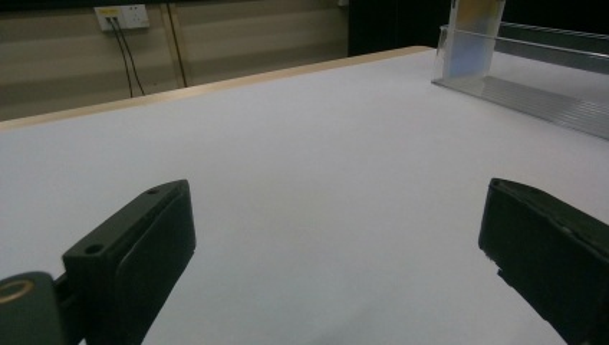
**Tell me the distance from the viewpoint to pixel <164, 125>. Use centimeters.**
Approximately 32.9 cm.

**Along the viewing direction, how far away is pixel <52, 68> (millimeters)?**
Approximately 1148 mm.

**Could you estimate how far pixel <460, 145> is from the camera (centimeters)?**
Approximately 29.6 cm.

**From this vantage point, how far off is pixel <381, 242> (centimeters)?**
Approximately 19.8 cm.

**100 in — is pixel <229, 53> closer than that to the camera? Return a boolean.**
True

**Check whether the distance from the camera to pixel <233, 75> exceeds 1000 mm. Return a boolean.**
True

